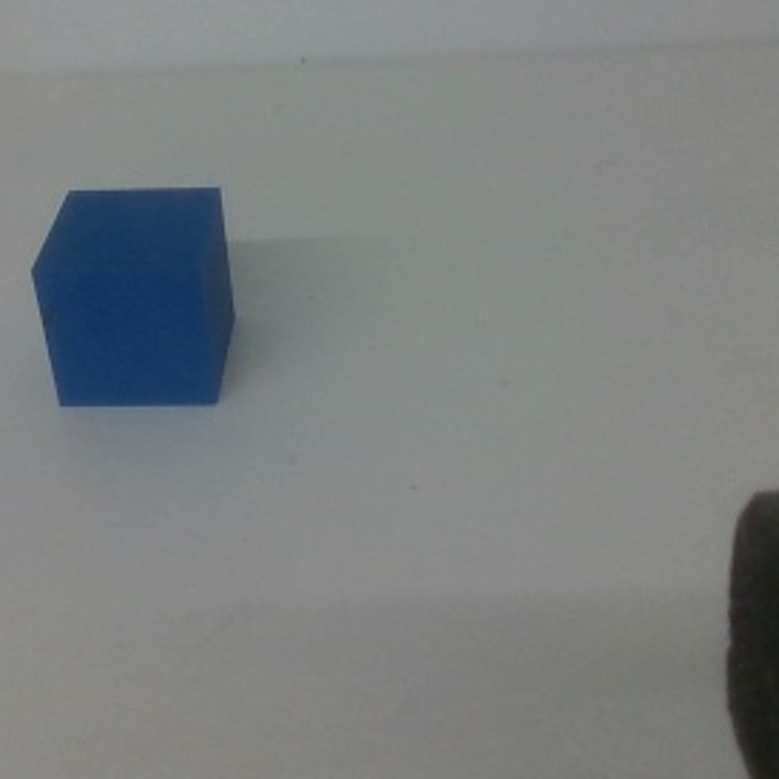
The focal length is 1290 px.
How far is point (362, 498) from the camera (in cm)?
35.4
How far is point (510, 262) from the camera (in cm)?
45.7
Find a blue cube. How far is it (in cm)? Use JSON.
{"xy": [129, 271], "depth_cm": 36.2}
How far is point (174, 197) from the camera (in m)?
0.402
